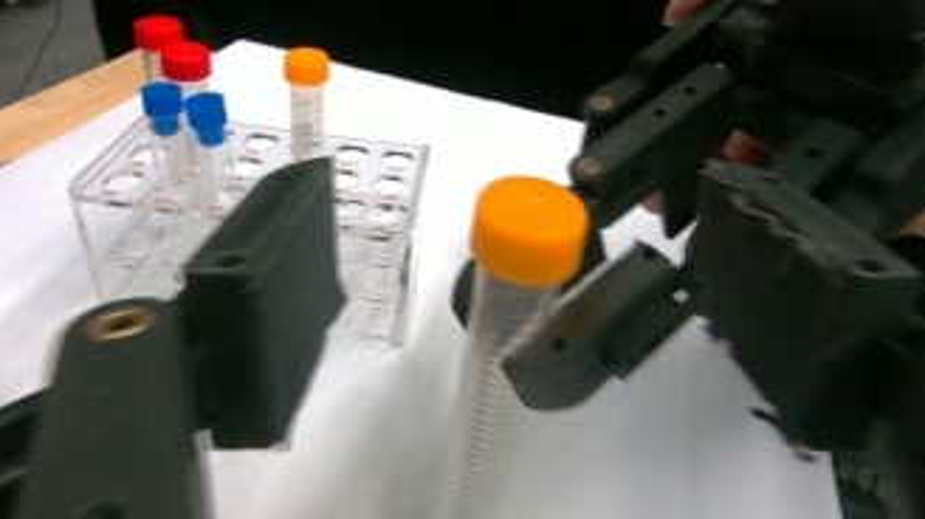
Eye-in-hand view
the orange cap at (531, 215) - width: 20 mm
